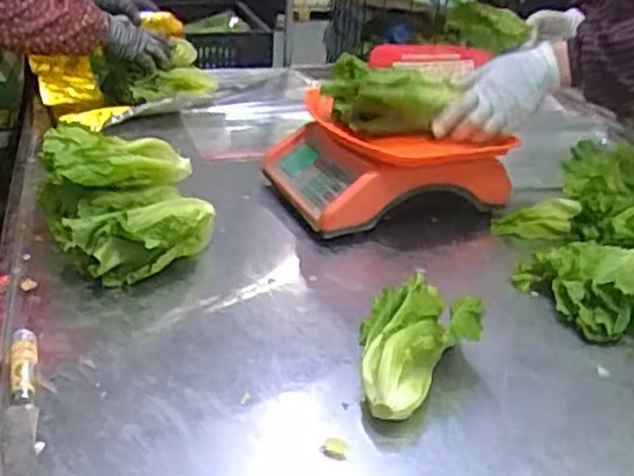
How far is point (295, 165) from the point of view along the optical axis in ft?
3.705

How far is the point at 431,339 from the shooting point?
71.4cm

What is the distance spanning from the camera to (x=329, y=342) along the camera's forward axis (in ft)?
2.611

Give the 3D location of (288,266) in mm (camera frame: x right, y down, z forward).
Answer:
(-36, 35, 933)

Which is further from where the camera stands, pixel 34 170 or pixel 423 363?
pixel 34 170

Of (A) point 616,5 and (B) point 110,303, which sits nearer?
(B) point 110,303

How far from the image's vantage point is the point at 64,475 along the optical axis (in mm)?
599

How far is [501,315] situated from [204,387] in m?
0.355

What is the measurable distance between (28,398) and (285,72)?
1.161m

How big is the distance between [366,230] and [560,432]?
40.3cm

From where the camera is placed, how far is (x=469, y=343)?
0.784 metres

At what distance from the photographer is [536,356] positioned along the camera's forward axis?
78.0 cm

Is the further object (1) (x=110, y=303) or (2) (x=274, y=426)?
(1) (x=110, y=303)

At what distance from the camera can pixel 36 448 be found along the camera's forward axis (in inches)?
24.49

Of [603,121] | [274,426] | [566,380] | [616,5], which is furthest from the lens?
[603,121]

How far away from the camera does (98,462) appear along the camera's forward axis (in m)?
0.620

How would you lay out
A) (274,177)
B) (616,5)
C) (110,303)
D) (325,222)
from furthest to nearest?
(616,5) > (274,177) > (325,222) > (110,303)

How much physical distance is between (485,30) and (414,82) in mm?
256

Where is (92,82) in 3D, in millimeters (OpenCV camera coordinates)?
(-448, -311, 1478)

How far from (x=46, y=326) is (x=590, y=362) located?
0.572 metres

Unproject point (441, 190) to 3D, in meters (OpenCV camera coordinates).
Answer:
(0.166, -0.064, 1.011)

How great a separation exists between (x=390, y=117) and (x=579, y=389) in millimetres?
456

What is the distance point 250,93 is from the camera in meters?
1.568
